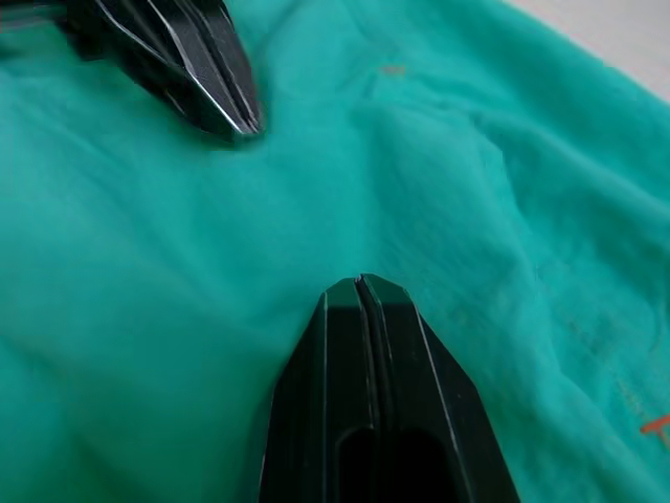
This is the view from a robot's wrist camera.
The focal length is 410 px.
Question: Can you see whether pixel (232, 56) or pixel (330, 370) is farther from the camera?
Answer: The more distant is pixel (232, 56).

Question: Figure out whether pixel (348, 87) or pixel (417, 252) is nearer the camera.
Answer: That's pixel (417, 252).

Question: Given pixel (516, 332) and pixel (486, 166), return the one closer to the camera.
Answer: Pixel (516, 332) sits closer.

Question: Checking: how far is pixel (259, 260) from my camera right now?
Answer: 0.100 m from the camera.

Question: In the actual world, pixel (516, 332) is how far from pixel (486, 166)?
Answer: About 0.050 m.

